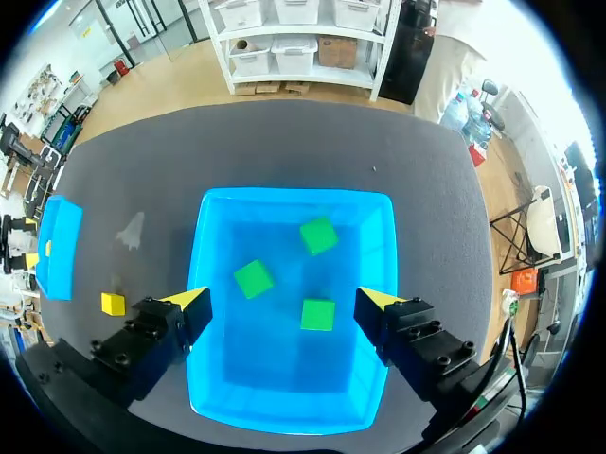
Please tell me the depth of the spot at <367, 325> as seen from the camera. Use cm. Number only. 8.9
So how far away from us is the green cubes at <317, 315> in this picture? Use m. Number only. 0.181
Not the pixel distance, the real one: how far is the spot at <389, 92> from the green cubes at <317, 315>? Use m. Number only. 1.570
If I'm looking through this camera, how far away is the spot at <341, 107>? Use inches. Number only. 11.1
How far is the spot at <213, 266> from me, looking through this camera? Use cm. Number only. 19.1
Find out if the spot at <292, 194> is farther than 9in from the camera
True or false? False.
